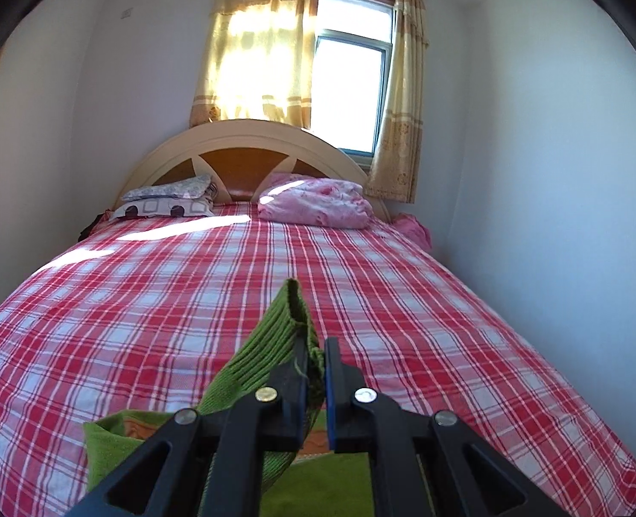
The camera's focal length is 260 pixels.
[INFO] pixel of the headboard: x=247, y=156
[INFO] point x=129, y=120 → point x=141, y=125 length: 12 centimeters.
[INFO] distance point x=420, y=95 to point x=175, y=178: 171 centimeters.
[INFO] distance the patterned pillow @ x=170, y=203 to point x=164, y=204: 4 centimeters.
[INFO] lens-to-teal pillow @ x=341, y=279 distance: Teal pillow not visible.
